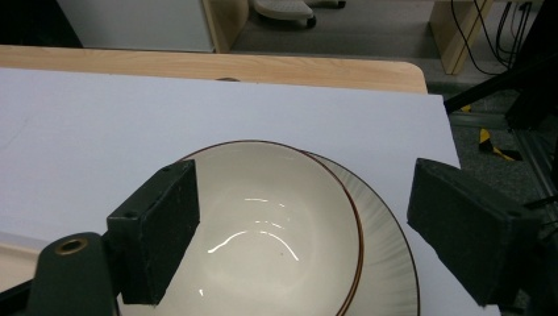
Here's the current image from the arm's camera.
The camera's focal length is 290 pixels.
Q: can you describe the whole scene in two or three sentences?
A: two dark gripper jaws are on either side of a shiny cream dish with a brown rim, which overlaps another round dish with a ridged edge. they sit on a white surface with a light wood edge behind it. in the background there's a grey floor, part of a chair base and some dark cables.
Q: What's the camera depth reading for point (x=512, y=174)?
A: about 104.8 cm
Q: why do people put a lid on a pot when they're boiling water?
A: a lid keeps the heat in so the water boils faster.
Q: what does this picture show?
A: a robot gripper with dark jaws is held over round dishes with brown rims on a table.
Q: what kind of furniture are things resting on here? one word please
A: table
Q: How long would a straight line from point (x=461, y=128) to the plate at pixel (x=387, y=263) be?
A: about 127.8 cm
